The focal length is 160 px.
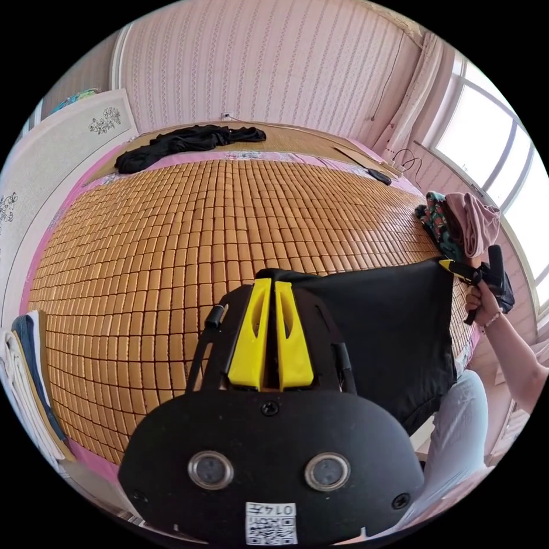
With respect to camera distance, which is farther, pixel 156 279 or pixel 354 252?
pixel 354 252

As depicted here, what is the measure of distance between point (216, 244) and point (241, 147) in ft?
2.229

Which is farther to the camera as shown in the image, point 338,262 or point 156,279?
point 338,262

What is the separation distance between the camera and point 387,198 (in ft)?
2.070

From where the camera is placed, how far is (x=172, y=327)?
0.224m

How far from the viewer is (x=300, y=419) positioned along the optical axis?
41 mm

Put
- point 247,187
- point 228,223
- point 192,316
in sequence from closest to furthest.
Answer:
point 192,316
point 228,223
point 247,187

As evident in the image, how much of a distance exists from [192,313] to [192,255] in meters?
0.115

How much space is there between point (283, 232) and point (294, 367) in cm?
34.0

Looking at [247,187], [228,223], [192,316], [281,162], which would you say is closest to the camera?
[192,316]

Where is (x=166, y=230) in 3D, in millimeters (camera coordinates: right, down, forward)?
(-244, -100, 321)

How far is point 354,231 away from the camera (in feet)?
1.417

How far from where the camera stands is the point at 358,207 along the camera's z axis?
50.7 cm

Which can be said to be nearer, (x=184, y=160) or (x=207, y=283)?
(x=207, y=283)

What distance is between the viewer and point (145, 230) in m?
0.313

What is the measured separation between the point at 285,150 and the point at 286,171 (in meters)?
0.292

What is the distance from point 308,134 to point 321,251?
1.309 meters

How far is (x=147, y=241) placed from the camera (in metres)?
0.301

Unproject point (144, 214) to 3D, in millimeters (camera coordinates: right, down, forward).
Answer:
(-347, -161, 343)

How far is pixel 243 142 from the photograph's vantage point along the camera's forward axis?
71.8 centimetres

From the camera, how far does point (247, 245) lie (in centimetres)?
33.4

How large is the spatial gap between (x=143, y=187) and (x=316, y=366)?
0.672 metres

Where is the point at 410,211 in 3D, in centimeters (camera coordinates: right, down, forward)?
(68.4, -32.1, 62.7)
